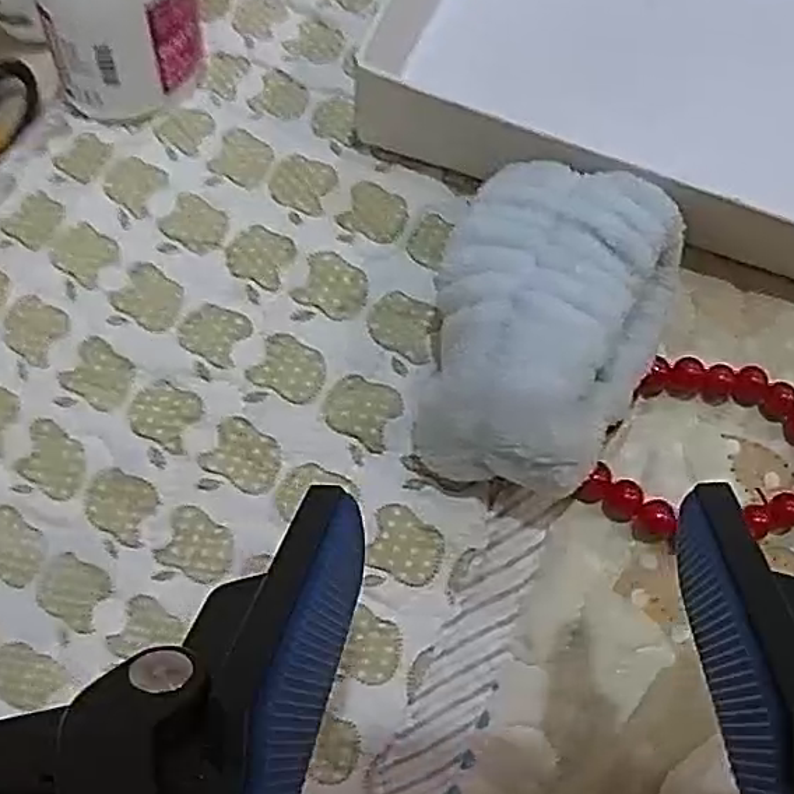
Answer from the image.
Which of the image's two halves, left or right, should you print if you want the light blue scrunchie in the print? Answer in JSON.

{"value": "right"}

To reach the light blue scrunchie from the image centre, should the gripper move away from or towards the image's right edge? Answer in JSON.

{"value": "towards"}

